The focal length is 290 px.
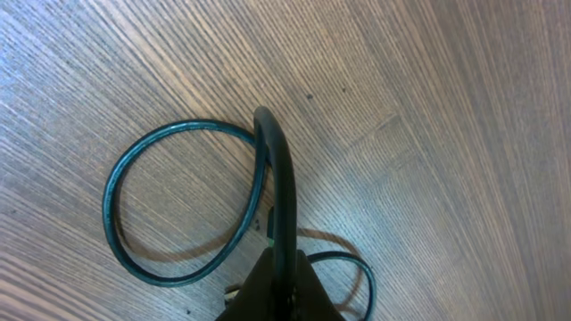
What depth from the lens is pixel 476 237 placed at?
25.6cm

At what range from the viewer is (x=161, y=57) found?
13.5 cm

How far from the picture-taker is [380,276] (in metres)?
0.240

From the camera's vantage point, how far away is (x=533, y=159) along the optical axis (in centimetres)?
23.5

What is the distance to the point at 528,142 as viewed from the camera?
227 millimetres

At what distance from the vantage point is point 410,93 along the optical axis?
180 mm

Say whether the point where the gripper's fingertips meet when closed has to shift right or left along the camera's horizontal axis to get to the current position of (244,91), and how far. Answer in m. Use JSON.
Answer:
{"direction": "left", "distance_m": 0.021}

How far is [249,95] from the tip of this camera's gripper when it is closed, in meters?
0.092

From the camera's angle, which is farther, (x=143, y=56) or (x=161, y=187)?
(x=161, y=187)

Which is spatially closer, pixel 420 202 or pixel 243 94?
pixel 243 94

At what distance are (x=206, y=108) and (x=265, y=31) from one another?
4.9 centimetres

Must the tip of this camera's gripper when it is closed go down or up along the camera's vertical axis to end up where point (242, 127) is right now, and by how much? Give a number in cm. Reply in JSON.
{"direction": "up", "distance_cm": 5.2}

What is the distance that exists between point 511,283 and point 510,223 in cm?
9.2

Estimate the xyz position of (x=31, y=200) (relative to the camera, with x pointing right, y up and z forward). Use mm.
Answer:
(-128, -19, 144)

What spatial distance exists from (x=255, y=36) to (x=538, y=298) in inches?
16.67

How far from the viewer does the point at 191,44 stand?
0.136m

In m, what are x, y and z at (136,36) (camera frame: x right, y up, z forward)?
(-0.067, 0.056, 0.129)

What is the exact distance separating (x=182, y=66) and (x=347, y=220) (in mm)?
145

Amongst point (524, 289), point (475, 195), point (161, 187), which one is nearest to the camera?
point (161, 187)

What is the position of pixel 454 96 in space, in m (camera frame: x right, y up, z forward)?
(0.111, 0.043, 0.190)

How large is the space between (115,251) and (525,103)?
0.291 metres

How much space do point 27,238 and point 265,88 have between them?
5.82 inches

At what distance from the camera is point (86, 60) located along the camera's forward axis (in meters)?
0.127

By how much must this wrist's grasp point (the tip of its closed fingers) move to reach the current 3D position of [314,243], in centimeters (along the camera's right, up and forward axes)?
(2.1, -2.5, 11.0)

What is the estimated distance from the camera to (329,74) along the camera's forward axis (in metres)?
0.161

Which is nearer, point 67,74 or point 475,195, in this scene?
point 67,74

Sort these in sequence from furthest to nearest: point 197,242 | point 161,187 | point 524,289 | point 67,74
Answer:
point 524,289, point 197,242, point 161,187, point 67,74
